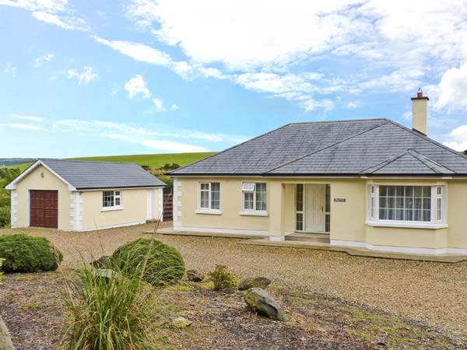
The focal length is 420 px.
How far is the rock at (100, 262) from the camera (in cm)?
653.5
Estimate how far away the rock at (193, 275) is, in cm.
927.3
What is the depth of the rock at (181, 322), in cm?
553.1
